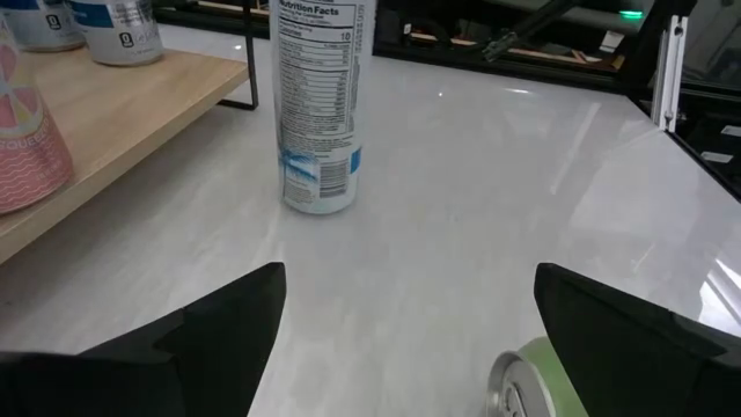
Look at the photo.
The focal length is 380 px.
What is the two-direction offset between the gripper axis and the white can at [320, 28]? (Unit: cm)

Shift 3.7 centimetres left and 7.8 centimetres up.

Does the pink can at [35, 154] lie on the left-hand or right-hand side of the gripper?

left

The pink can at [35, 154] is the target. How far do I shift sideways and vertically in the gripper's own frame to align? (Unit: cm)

Move the gripper 16.3 centimetres left and 2.3 centimetres up.

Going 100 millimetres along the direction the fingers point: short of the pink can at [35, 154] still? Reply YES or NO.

NO

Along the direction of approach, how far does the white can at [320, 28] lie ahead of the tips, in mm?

Still 107 millimetres.

